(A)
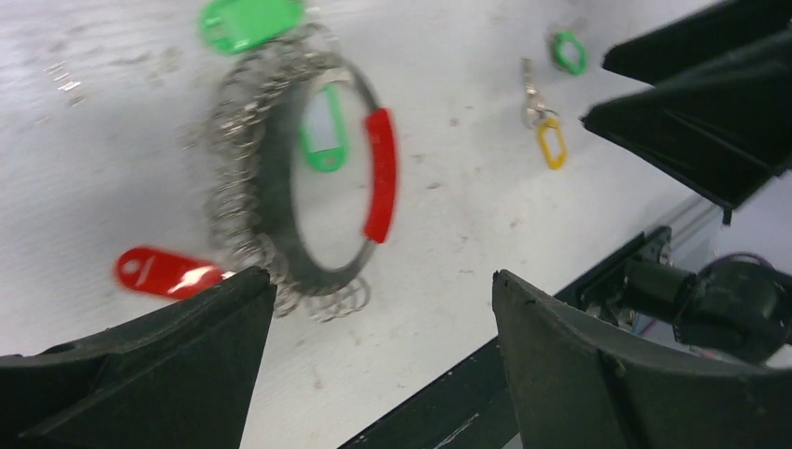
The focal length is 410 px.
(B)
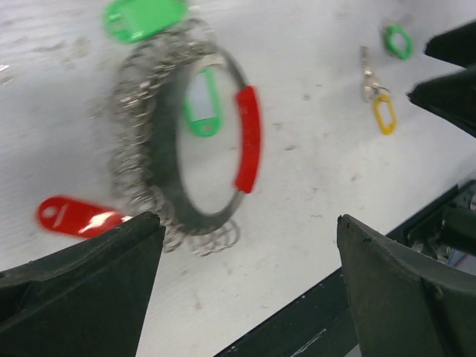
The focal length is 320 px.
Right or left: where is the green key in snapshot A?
Left.
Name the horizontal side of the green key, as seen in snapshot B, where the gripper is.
Right.
